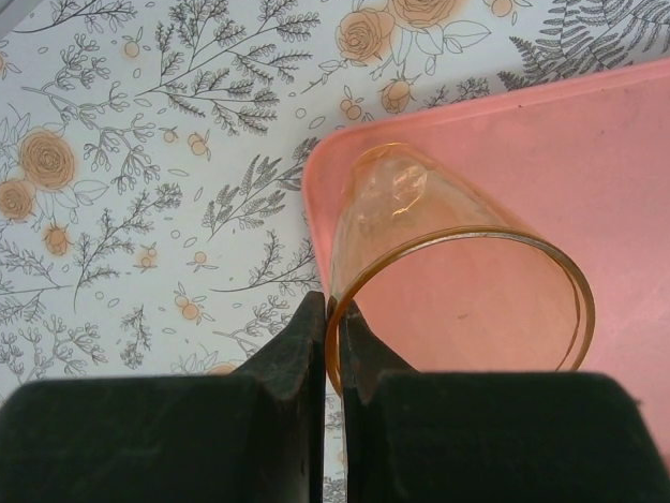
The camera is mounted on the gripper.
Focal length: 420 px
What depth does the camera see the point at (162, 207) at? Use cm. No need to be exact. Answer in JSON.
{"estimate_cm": 28}
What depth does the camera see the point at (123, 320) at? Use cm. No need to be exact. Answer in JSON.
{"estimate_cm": 31}
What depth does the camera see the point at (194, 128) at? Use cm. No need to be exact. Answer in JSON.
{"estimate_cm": 26}
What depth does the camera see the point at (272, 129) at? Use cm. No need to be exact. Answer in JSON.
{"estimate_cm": 26}
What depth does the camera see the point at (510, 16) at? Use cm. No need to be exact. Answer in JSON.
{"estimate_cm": 23}
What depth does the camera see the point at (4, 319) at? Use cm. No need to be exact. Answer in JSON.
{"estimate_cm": 32}
